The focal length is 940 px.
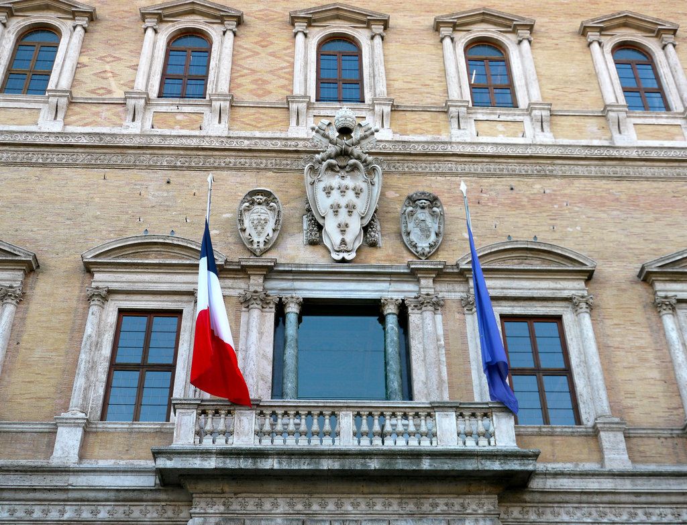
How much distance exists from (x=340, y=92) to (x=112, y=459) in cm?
782

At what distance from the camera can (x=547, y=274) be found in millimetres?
13969

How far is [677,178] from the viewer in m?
15.5

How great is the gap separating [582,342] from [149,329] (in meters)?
6.21

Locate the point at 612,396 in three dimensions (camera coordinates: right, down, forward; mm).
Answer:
(3729, 1853, 12945)

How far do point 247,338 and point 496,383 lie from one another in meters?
3.56

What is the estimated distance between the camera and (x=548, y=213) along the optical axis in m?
14.9

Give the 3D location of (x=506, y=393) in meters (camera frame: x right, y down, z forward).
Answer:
(2.07, 1.67, 11.89)

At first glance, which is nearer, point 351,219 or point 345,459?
point 345,459

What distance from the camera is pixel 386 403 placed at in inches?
464

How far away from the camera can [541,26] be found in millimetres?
17781

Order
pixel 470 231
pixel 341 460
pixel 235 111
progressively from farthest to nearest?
pixel 235 111
pixel 470 231
pixel 341 460

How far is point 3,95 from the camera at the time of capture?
52.9 feet

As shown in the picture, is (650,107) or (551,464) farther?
(650,107)

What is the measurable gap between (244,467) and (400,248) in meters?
4.72

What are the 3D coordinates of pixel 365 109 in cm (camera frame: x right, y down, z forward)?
(38, -265, 1625)

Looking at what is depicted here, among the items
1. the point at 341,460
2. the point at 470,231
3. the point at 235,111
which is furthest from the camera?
the point at 235,111

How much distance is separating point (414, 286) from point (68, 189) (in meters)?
5.69

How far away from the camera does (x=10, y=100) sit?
52.6 feet

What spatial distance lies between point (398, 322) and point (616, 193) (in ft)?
14.4

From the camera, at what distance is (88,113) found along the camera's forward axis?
15.9 meters

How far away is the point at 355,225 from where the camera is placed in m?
14.3
